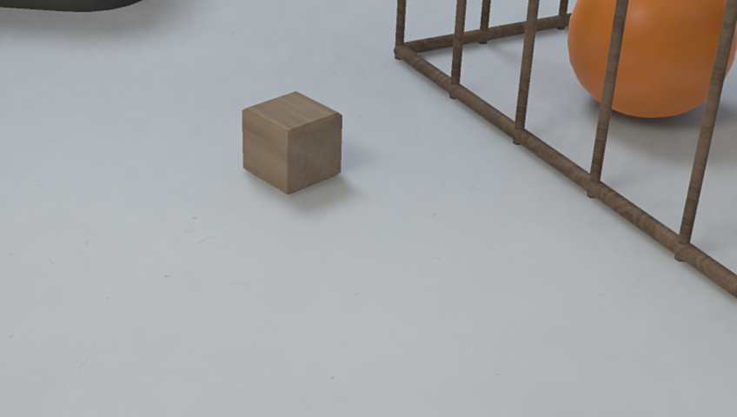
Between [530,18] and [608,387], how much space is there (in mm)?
162

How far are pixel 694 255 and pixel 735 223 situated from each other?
0.04 metres

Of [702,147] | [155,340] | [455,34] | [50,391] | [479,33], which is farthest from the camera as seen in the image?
[479,33]

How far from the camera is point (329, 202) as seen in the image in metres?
0.41

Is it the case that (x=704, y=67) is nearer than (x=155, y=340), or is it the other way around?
(x=155, y=340)

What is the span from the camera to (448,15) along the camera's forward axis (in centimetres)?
58.5

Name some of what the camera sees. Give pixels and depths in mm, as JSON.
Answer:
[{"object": "cube", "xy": [292, 142], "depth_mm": 407}]

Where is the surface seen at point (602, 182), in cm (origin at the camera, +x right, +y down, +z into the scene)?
(8.9, -1.0, 43.5)

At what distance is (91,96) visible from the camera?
1.589 ft

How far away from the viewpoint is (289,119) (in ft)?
1.35

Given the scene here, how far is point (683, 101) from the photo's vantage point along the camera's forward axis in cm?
46.1

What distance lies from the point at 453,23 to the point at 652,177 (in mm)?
170

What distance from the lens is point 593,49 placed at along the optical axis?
1.511 feet

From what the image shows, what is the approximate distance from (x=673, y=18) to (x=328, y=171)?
0.15 m

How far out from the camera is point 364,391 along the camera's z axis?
32.3 centimetres

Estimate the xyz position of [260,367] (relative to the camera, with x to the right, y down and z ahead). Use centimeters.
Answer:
(-3.1, 4.6, 33.0)

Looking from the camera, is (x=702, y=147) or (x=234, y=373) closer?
(x=234, y=373)

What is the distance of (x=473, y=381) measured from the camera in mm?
328
